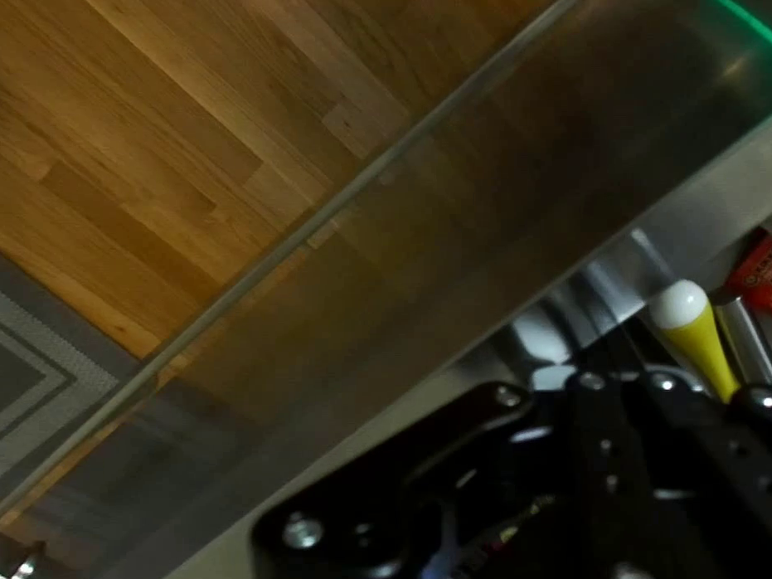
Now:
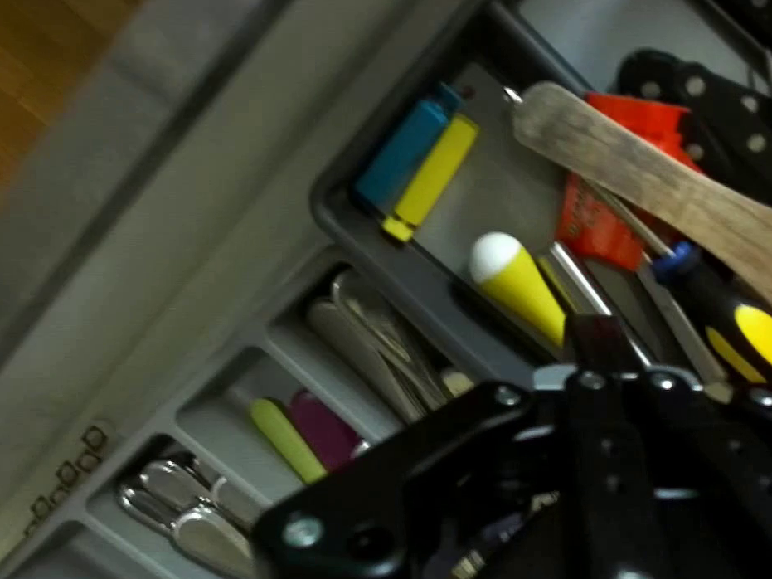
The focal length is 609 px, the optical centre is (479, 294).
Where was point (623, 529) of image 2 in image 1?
on the gripper
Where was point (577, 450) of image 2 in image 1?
on the gripper
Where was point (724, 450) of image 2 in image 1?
on the gripper
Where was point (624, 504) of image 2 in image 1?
on the gripper
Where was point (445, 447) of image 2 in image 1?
on the gripper
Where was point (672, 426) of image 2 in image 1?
on the gripper
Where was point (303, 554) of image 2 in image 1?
on the gripper
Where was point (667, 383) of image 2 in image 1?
on the gripper
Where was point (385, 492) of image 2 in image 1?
on the gripper
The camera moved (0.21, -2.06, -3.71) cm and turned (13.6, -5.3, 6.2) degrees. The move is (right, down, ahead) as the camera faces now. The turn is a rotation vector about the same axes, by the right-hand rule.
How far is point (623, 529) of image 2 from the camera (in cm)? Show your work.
Match in image 1: it moves with the camera, so can't triangulate
Depth by eye ≈ 7.8 cm
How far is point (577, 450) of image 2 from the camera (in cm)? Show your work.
Match in image 1: it moves with the camera, so can't triangulate
Depth by eye ≈ 9.8 cm
